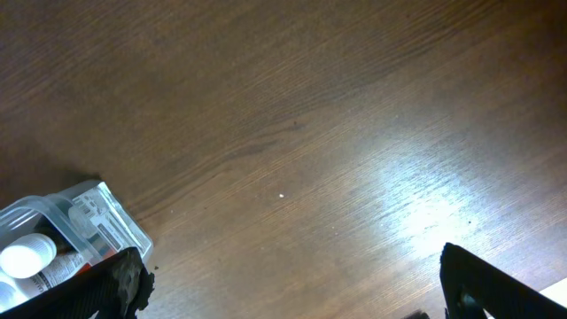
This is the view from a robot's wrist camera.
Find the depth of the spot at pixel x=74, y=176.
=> Looks like 0.325m.
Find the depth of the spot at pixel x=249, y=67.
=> Looks like 0.310m.
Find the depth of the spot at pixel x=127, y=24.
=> Looks like 0.292m.
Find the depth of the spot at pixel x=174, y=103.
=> Looks like 0.313m.
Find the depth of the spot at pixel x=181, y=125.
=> Looks like 0.319m.
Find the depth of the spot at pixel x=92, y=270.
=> Looks like 0.073m.
